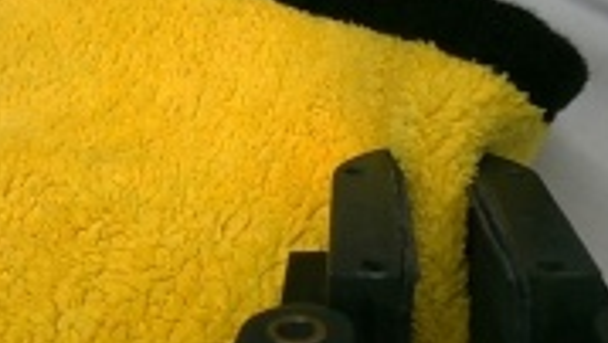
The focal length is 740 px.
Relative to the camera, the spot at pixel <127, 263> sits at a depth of 102 millimeters.
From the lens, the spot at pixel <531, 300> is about 69 millimeters away.
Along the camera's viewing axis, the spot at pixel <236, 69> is 122 millimeters out.
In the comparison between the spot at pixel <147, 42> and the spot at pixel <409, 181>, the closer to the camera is the spot at pixel <409, 181>.
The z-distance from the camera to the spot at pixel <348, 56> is 111 millimeters.
